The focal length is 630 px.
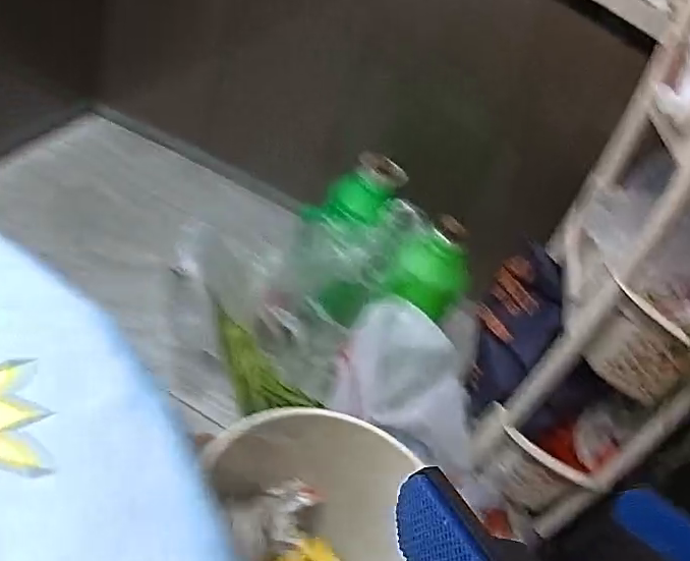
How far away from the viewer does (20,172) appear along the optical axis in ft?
4.021

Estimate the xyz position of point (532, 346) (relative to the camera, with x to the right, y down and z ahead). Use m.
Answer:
(0.297, 0.096, 0.942)

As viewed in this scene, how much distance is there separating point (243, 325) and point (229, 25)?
25.99 inches

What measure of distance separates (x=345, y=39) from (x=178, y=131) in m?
0.493

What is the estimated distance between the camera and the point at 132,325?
1.042 metres

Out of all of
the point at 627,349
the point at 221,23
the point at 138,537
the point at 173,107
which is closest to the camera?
the point at 138,537

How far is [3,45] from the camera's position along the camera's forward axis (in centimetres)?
103.9

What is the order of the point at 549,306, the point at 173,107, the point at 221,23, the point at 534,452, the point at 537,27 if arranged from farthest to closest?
the point at 173,107
the point at 221,23
the point at 537,27
the point at 549,306
the point at 534,452

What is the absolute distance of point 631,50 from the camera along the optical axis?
1.029m

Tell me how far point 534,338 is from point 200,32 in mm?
935

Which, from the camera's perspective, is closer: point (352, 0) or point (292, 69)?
point (352, 0)

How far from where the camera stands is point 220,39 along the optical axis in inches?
50.52

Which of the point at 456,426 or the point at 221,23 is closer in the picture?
the point at 456,426

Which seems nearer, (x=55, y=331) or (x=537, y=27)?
(x=55, y=331)

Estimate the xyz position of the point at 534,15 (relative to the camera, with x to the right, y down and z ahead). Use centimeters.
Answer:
(38.1, -47.7, 105.8)

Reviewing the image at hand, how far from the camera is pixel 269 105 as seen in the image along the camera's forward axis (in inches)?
52.60

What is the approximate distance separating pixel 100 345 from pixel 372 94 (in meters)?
1.063

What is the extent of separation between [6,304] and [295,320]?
73.3 cm

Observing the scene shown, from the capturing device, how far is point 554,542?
3.241 feet

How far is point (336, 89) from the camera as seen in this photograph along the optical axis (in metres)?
1.266

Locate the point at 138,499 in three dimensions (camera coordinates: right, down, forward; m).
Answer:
(-0.081, 0.090, 0.234)

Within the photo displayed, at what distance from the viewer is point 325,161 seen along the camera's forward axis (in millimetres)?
1366

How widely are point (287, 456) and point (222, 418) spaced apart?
1.833 feet
